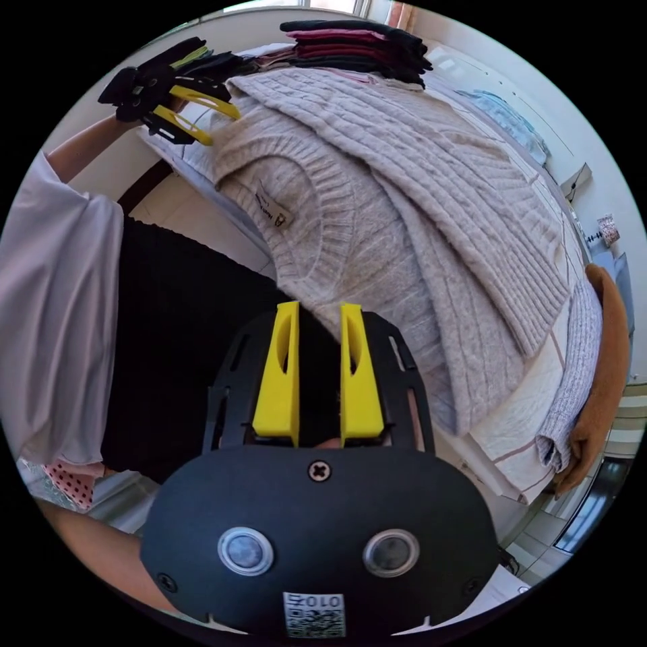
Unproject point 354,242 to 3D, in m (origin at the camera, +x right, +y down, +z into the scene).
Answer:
(0.028, -0.080, 0.163)

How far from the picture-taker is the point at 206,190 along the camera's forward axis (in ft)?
0.78

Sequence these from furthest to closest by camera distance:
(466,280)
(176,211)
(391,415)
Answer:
(176,211) → (466,280) → (391,415)

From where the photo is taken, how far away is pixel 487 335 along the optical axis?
12.9 cm

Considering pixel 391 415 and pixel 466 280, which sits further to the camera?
pixel 466 280

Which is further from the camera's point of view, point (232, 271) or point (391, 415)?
point (232, 271)

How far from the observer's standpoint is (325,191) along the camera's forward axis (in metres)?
0.15

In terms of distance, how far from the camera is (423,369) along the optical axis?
0.582ft

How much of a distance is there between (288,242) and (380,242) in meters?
0.10

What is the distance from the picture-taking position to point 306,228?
0.590 feet

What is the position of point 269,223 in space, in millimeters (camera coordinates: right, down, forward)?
(-62, -123, 194)

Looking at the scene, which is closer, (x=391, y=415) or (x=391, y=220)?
(x=391, y=415)

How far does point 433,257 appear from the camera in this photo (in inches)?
5.13

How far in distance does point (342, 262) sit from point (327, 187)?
0.08 meters

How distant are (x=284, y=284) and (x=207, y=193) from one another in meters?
0.26

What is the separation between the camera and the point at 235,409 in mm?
65

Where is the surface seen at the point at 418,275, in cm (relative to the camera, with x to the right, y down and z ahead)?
(8.2, -4.7, 14.7)

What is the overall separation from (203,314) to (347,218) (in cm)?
17.7

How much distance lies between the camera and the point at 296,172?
154 mm

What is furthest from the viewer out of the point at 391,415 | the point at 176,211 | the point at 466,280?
the point at 176,211

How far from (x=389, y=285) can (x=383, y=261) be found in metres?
0.02

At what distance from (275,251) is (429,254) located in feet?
0.54

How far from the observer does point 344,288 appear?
190mm
